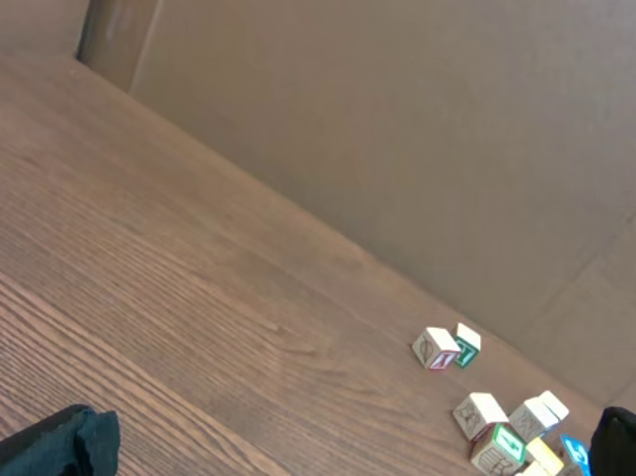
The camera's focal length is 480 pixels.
- nearest to cam (the blue-faced cube at (467,337)|the white picture cube at (479,413)): white picture cube
- Euclidean distance the white picture cube at (479,413) to the blue-faced cube at (467,337) (centimeters): 11
